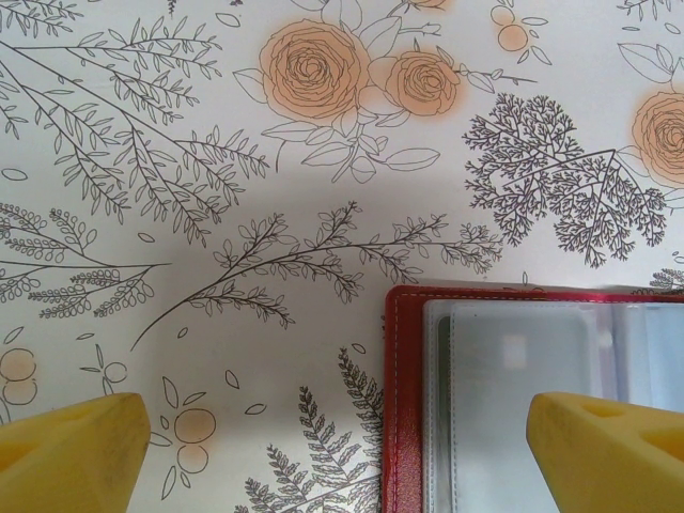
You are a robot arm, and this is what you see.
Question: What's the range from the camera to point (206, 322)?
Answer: about 13.7 centimeters

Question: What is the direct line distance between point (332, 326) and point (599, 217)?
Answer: about 10.9 centimeters

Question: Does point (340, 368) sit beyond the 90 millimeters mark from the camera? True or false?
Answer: true

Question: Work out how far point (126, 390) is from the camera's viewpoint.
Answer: about 13.2 centimeters

